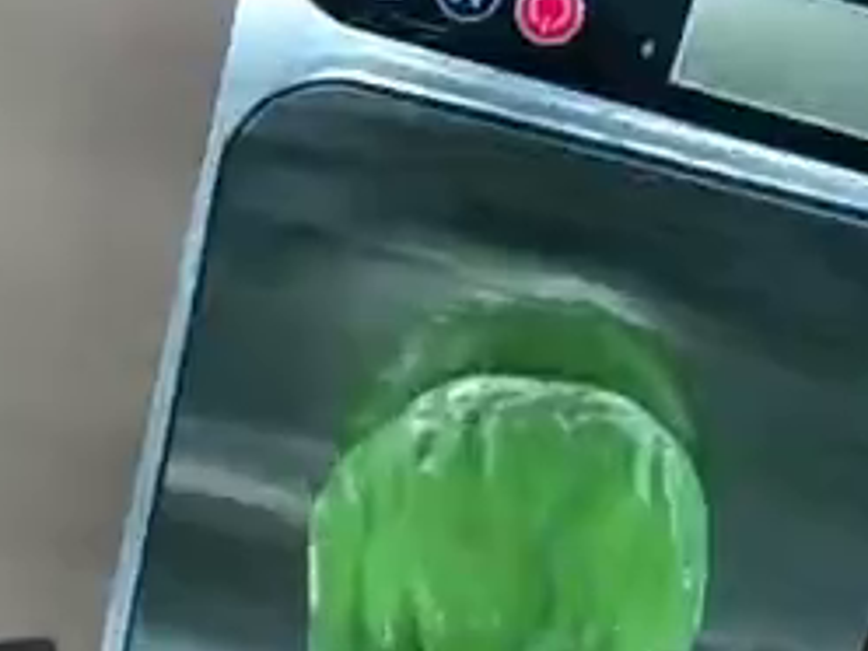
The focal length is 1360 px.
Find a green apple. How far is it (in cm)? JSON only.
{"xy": [505, 638], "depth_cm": 18.5}
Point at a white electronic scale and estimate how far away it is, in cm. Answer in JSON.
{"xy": [645, 148], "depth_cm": 23.9}
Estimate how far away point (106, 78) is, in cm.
26.2
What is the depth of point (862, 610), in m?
0.256
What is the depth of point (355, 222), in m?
0.241
